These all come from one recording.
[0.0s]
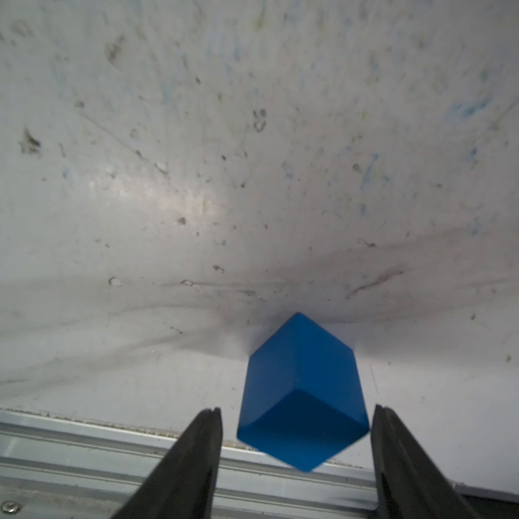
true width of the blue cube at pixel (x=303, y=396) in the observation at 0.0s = 4.5 centimetres
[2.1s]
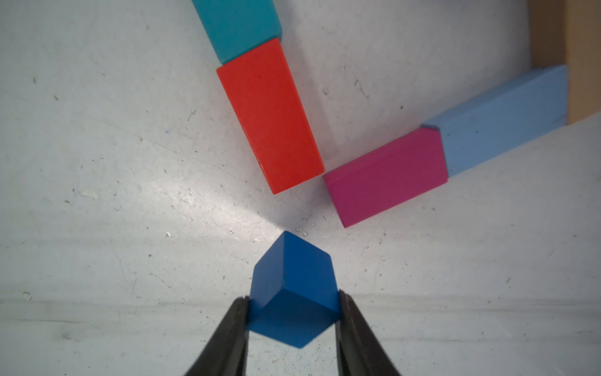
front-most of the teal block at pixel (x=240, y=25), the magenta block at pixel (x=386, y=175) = the teal block
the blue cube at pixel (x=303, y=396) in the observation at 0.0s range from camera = 8.2 centimetres
